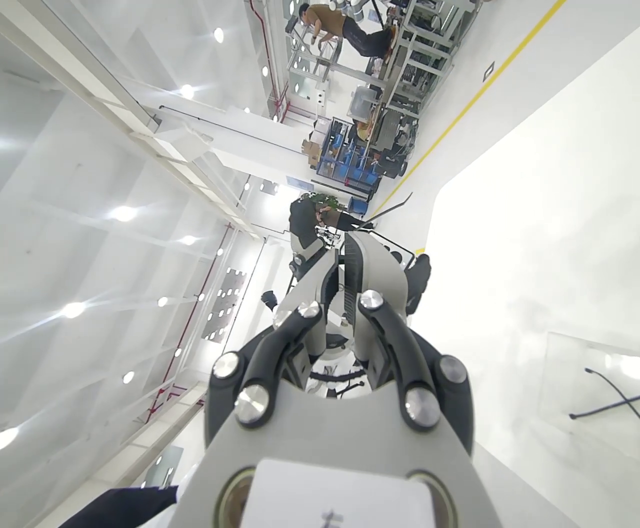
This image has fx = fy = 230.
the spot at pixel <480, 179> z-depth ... 53.5cm
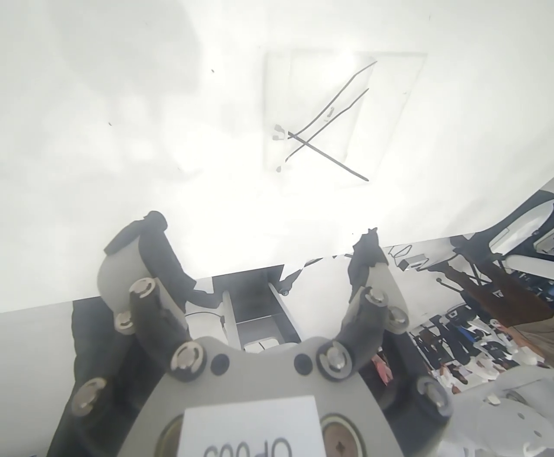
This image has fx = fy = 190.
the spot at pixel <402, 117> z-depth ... 19.4cm
